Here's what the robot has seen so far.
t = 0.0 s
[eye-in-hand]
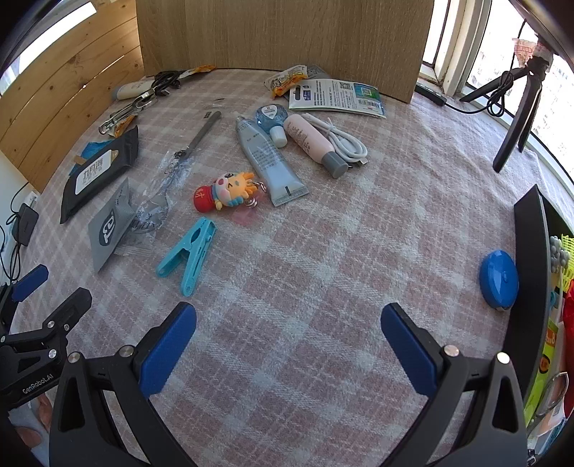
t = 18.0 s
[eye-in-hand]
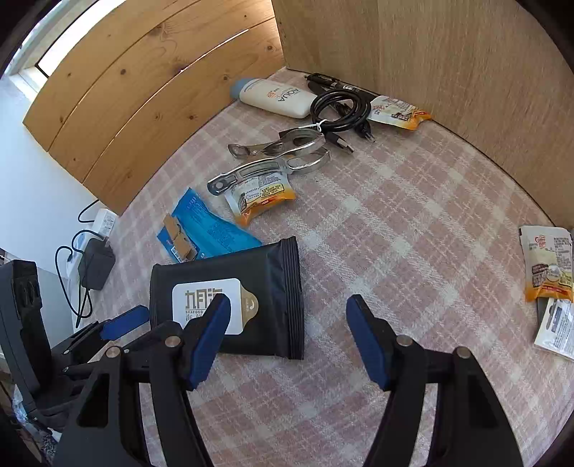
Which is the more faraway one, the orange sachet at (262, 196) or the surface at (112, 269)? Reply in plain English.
The farther one is the surface at (112, 269).
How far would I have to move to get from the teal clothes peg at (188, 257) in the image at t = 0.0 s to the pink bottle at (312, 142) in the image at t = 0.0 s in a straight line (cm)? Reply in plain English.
That's roughly 12.7 centimetres.
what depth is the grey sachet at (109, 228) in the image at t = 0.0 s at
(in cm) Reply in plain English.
15.8 centimetres or so.
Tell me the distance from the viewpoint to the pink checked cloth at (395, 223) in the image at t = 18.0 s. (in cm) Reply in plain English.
The pink checked cloth at (395, 223) in the image at t = 18.0 s sits about 13.8 centimetres away.
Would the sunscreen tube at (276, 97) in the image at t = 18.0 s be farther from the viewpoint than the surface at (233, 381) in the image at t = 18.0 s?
Yep.
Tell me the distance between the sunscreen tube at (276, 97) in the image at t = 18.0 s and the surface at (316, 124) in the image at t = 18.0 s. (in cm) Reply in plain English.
I'd say 7.2 centimetres.
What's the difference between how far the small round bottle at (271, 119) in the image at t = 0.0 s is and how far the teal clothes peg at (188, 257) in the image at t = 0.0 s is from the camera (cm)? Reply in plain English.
By about 3.6 centimetres.
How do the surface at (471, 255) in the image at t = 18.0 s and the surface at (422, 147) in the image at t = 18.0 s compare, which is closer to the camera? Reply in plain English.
It's the surface at (471, 255) in the image at t = 18.0 s.
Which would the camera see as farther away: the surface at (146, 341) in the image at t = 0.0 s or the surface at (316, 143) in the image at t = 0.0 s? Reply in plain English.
My answer is the surface at (316, 143) in the image at t = 0.0 s.
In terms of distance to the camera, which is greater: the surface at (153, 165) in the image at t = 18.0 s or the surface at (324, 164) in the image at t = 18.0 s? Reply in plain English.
The surface at (153, 165) in the image at t = 18.0 s, it's more distant.
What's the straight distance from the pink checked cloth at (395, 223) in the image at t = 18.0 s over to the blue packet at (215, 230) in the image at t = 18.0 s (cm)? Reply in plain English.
Roughly 14.1 centimetres in a straight line.
